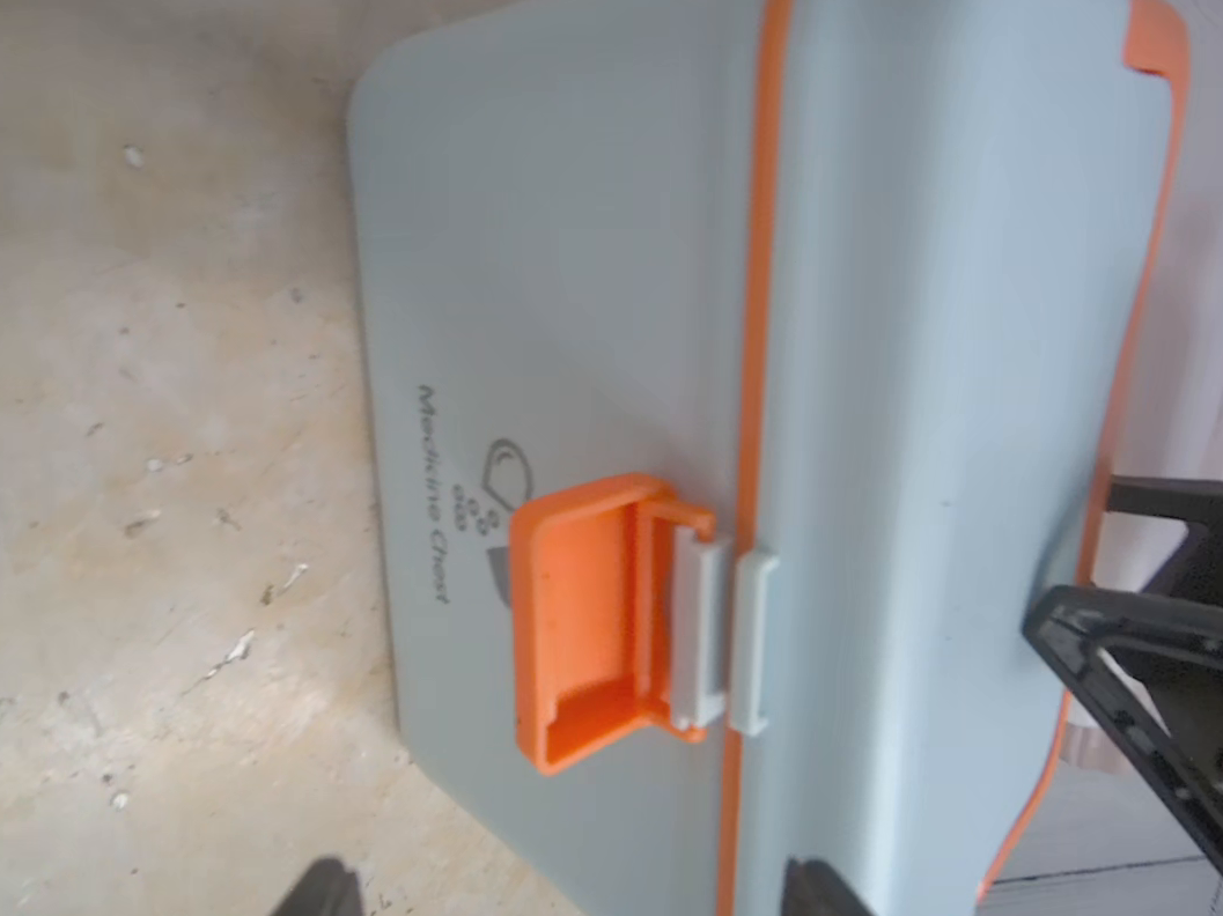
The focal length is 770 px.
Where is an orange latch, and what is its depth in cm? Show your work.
Location: (595, 537)
Opposite edges: (609, 477), (621, 737)
Span in pixels = √((621 - 609)² + (737 - 477)²) = 260 px
Real span ≈ 4.5 cm
Depth = focal length · real span / span in pixels = 770 · 4.5 / 260 = 13.3 cm
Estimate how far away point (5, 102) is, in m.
0.15
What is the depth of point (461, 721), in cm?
21.5
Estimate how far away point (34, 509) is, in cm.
16.8
